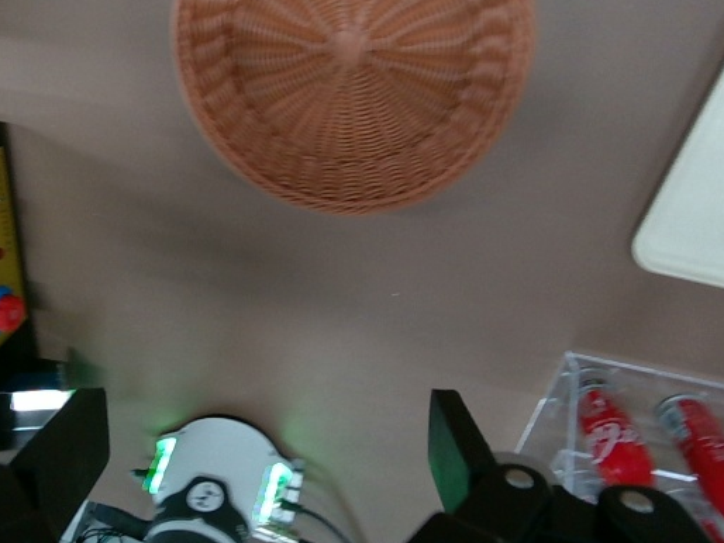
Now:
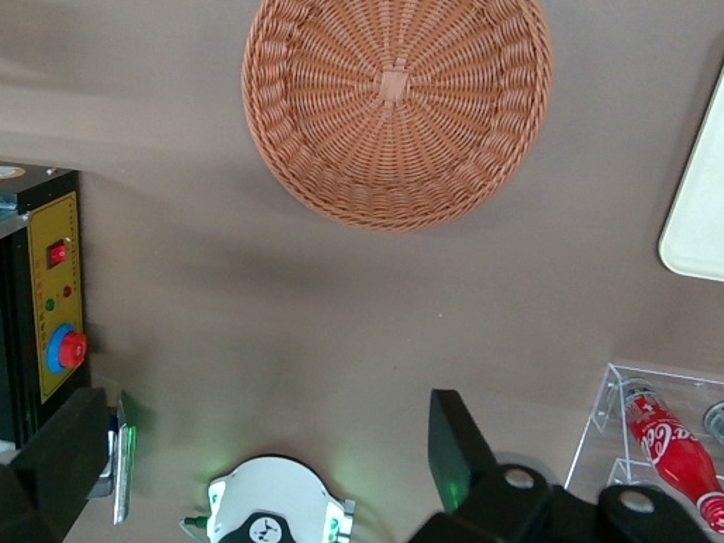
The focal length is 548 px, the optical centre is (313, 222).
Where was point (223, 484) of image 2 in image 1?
[173, 440]
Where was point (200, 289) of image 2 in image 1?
[143, 253]
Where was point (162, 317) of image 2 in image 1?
[105, 278]
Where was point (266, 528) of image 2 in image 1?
[207, 493]
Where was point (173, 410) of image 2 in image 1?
[122, 367]
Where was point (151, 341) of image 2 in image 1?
[95, 301]
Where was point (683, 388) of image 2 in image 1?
[641, 380]
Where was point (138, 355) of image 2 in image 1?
[83, 314]
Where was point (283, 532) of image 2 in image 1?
[224, 497]
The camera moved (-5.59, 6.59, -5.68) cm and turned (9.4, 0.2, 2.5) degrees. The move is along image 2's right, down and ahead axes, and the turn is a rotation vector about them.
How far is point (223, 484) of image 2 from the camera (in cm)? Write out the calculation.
Match in image 1: (173, 440)
Lens distortion: small
Corrected for the turn = (173, 440) rotated by (-9.4, -0.2, -2.5) degrees = (171, 559)
Shift in y = 559 − 484 = 75 px
Pixels from centre = 559 − 222 = 337 px
Depth = (focal length × move down − pixels from centre × move ahead) / shift = (548 × 6.59 − 337 × (-5.68)) / 75 = (3611.32 − (-1914.16)) / 75 = 5525.48 / 75 = 73.7 cm
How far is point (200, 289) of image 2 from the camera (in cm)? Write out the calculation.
Match in image 1: (143, 253)
Lens distortion: small
Corrected for the turn = (143, 253) rotated by (-9.4, -0.2, -2.5) degrees = (140, 353)
Shift in y = 353 − 289 = 64 px
Pixels from centre = 353 − 222 = 131 px
Depth = (focal length × move down − pixels from centre × move ahead) / shift = (548 × 6.59 − 131 × (-5.68)) / 64 = (3611.32 − (-744.08)) / 64 = 4355.4 / 64 = 68.1 cm
